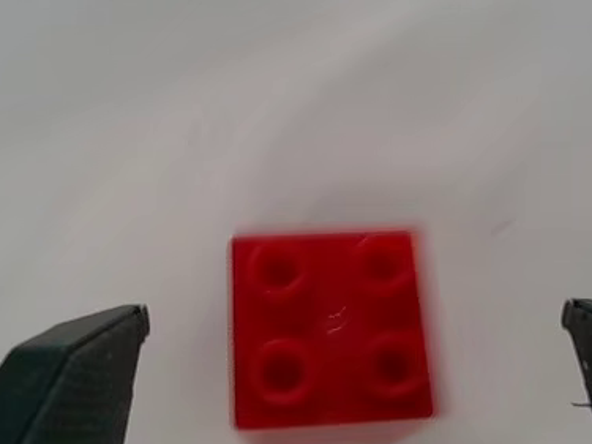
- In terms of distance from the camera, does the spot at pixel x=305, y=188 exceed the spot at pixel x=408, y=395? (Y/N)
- Y
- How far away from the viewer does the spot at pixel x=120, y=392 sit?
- 0.091 metres
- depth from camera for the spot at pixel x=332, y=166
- 0.165 metres
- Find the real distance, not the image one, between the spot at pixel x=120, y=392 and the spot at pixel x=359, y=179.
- 0.091 metres
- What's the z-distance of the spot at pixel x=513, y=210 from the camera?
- 0.157 metres
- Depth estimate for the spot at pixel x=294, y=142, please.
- 0.169 metres
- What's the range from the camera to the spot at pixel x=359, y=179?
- 0.163 metres
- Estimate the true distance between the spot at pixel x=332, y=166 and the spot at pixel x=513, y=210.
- 0.048 metres
